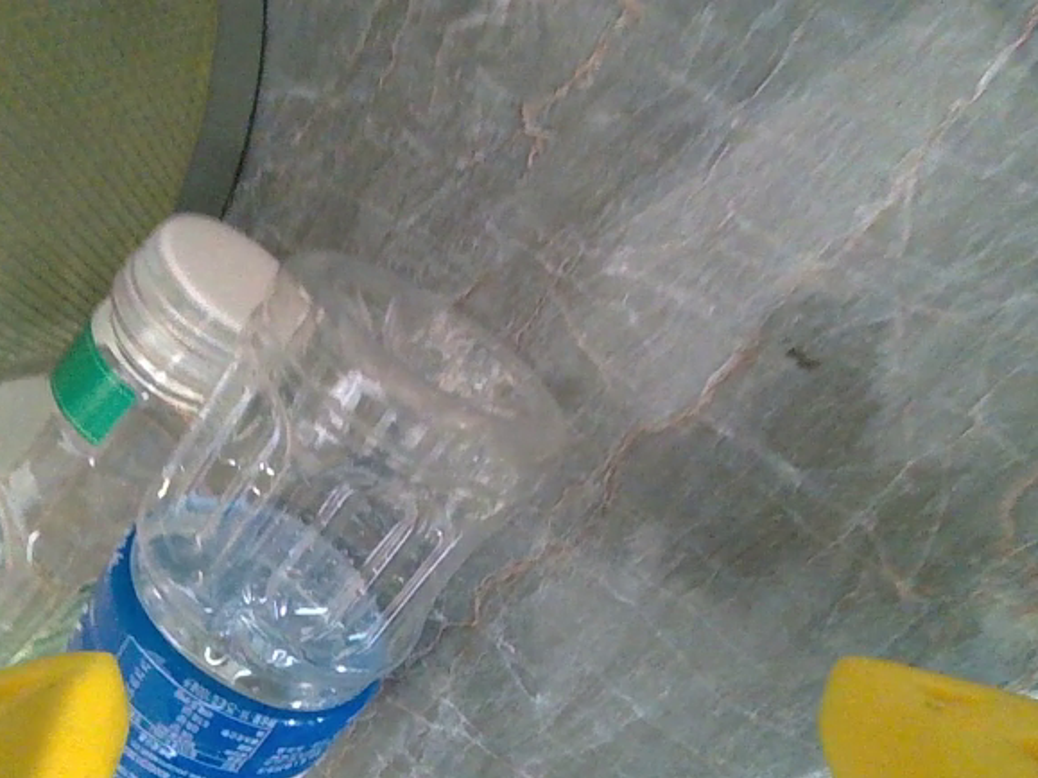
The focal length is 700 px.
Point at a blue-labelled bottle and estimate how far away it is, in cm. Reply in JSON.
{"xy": [366, 440], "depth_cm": 11.4}
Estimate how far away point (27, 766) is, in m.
0.074
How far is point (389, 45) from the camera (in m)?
0.167
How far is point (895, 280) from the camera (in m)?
0.130
